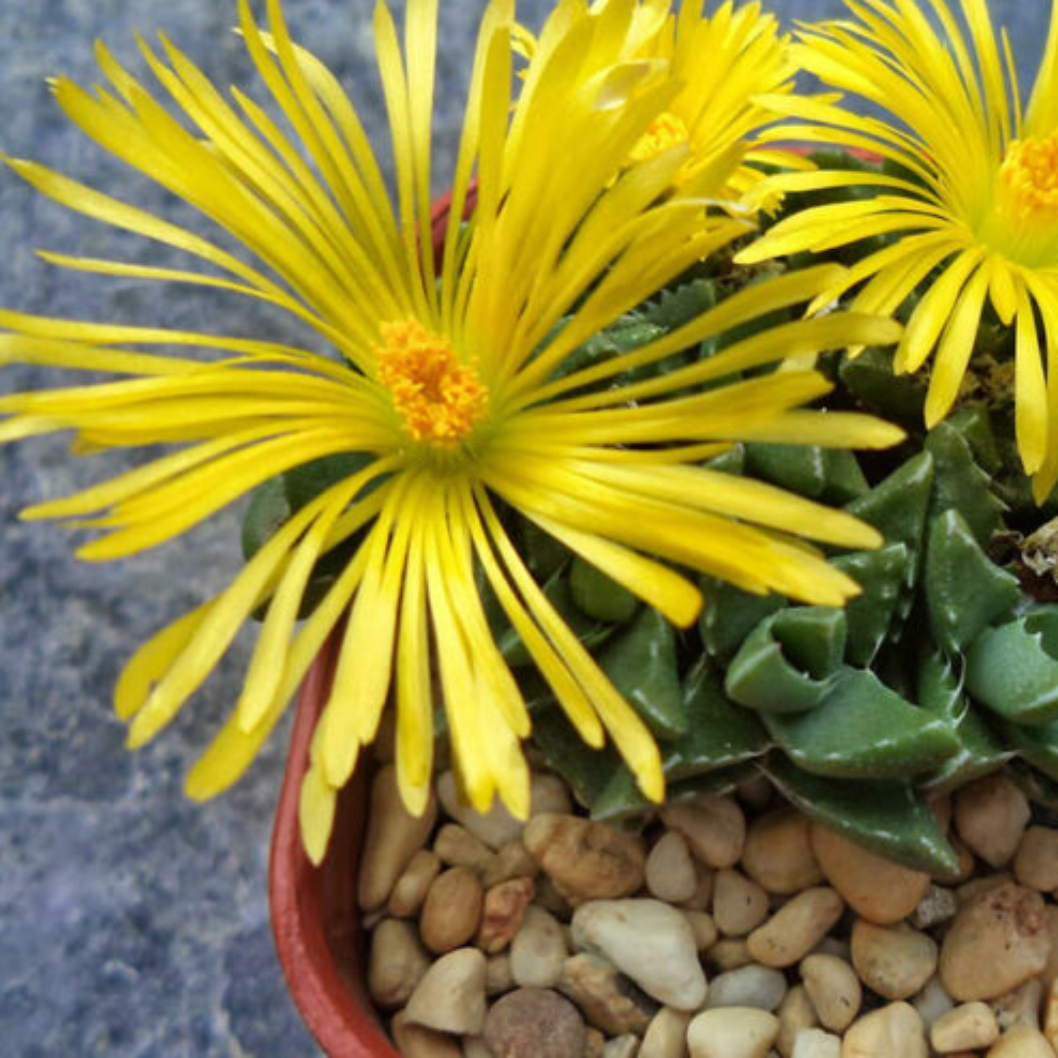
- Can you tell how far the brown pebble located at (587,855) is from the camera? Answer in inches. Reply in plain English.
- It's roughly 5.7 inches from the lens.
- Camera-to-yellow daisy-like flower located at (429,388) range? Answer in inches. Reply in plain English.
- Roughly 5.3 inches.
